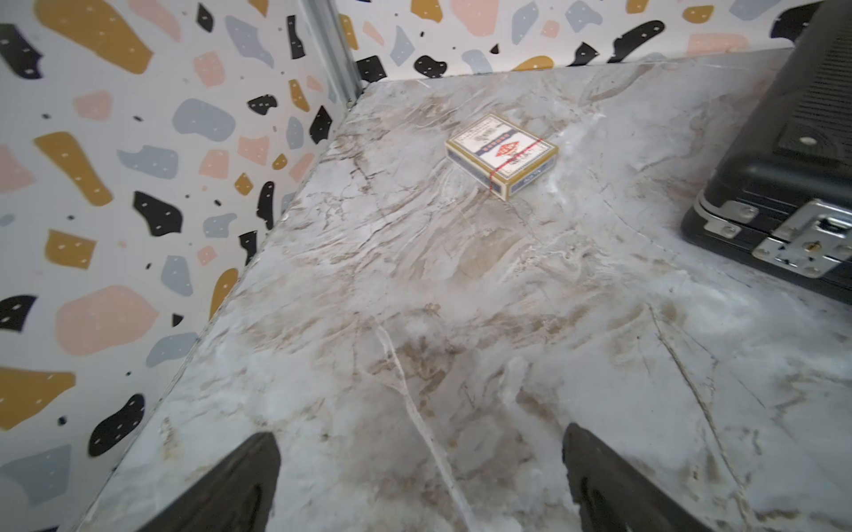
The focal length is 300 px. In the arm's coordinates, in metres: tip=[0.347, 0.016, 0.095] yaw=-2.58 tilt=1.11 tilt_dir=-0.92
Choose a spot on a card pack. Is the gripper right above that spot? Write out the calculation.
Card pack: at (502, 155)
Going straight down, the gripper lands at: (450, 470)
Gap right in the picture ≈ 0.064 m
Gap up in the picture ≈ 0.218 m
Picture right, in the arm's axes = (cos(yaw), sin(yaw)) = (cos(-2.58), sin(-2.58)) = (-0.846, -0.533)
Picture up, in the arm's axes = (-sin(yaw), cos(yaw)) = (0.533, -0.846)
Move = gap right * picture right + gap up * picture up = 0.064 * (-0.846, -0.533) + 0.218 * (0.533, -0.846) = (0.062, -0.219) m
New position = tip + move = (0.347, 0.016) + (0.062, -0.219) = (0.409, -0.203) m
Distance to move = sqrt(0.062^2 + (-0.219)^2) = 0.228 m
Lined up (within 0.02 m)? 0.228 >= 0.02, so no
